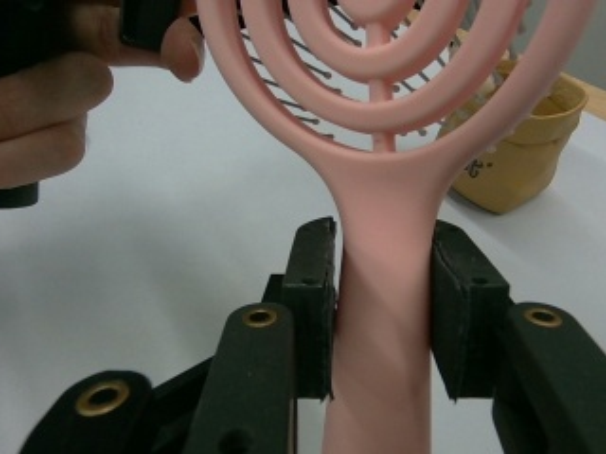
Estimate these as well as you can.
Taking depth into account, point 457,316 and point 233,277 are 19.2 cm apart.
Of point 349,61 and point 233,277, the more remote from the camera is point 233,277.
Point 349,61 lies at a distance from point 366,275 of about 4.3 cm.
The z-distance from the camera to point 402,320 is 8.3 cm.
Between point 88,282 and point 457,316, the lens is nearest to point 457,316.
